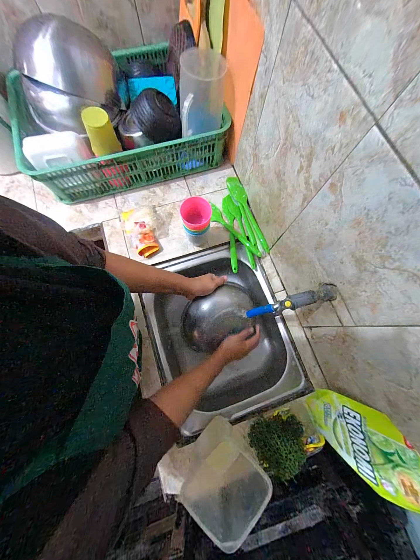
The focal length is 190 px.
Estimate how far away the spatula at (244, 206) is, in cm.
62.5
